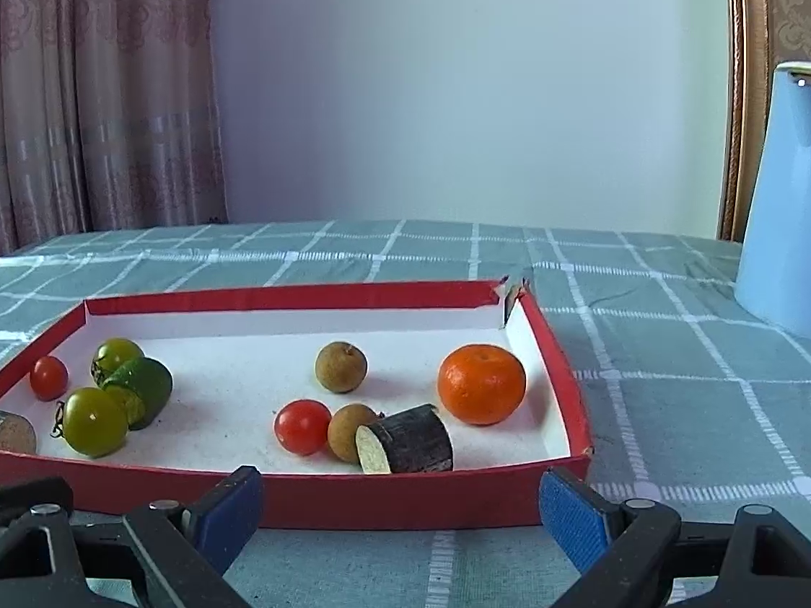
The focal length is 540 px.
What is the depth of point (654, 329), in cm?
38.0
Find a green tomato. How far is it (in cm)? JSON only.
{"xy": [93, 423], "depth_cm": 23.4}
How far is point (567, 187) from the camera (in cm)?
107.1
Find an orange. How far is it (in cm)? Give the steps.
Location: (482, 377)
Edge pixels: (437, 384), (526, 384)
Size in the image = 526 - 437 = 89 px
Actual size: about 4.4 cm
Distance from the camera = focal length * actual size / size in the image = 540 * 4.4 / 89 = 26.7 cm
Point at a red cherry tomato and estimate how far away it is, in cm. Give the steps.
Location: (301, 423)
Edge pixels: (296, 454), (306, 400)
Size in the image = sqrt((306 - 296)^2 + (454 - 400)^2) = 55 px
Actual size: about 2.6 cm
Distance from the camera = focal length * actual size / size in the image = 540 * 2.6 / 55 = 25.5 cm
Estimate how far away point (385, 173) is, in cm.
121.4
